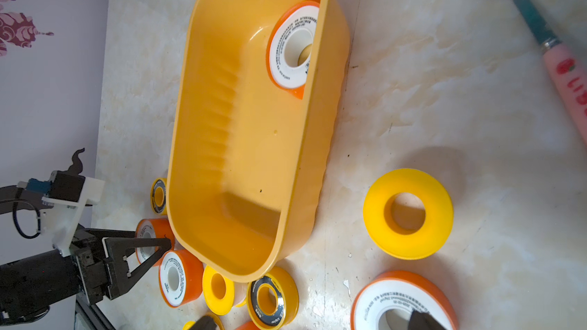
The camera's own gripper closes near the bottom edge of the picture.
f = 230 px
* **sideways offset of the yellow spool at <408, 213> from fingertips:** Right by 7.2 cm.
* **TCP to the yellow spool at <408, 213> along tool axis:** 9.5 cm.
